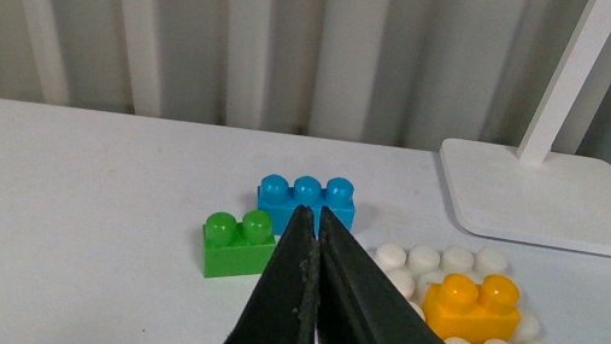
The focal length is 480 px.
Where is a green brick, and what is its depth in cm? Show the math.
Position in the image: (235, 249)
Endpoints: (237, 223), (240, 274)
Size in the image = √((240 − 237)² + (274 − 223)²) = 51 px
Real size ≈ 4.7 cm
Depth = focal length × real size ÷ size in the image = 480 × 4.7 ÷ 51 = 44.2 cm
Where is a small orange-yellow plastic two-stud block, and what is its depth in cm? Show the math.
Position in the image: (476, 313)
Endpoints: (470, 342), (472, 281)
Size in the image = √((472 − 470)² + (342 − 281)²) = 61 px
Real size ≈ 4.9 cm
Depth = focal length × real size ÷ size in the image = 480 × 4.9 ÷ 61 = 38.6 cm
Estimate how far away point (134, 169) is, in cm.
57.0
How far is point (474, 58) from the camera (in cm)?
61.0
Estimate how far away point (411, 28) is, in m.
0.633
